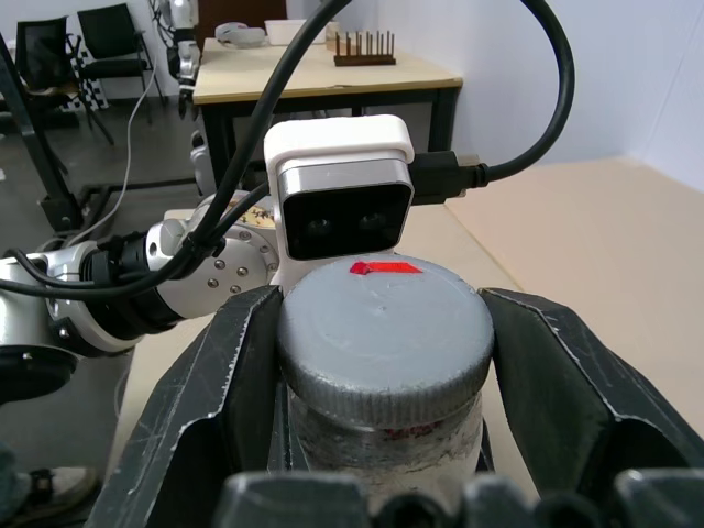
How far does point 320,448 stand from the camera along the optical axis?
0.09 metres

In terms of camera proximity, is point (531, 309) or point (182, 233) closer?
point (531, 309)

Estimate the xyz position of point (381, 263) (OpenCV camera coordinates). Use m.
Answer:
(0.009, 0.000, 0.113)

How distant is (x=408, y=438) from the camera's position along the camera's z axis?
0.08 metres

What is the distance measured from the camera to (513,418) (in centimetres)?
8.8

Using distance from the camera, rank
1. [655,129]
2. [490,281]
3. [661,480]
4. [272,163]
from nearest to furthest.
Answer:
1. [661,480]
2. [272,163]
3. [490,281]
4. [655,129]

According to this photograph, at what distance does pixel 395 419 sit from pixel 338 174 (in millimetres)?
78

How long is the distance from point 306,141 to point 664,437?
0.11 m

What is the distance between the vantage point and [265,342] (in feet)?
0.28

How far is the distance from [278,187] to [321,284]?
0.159 ft

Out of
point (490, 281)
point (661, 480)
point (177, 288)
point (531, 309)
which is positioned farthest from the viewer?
point (490, 281)

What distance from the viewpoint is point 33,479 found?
1.04 meters

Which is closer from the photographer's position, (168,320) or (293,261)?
(293,261)

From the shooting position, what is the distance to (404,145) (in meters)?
0.14

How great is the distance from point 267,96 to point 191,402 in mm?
104

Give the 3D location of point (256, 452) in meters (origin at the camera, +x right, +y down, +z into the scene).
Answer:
(-0.015, 0.032, 0.073)

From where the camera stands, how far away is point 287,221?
0.14m

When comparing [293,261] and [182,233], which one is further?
[182,233]

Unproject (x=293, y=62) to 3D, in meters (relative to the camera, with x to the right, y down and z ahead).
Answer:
(-0.016, -0.063, 0.136)

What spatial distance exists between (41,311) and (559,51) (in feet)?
0.93

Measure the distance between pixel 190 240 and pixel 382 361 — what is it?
10.6 cm

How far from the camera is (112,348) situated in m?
0.26

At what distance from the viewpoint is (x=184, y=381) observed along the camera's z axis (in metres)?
0.07
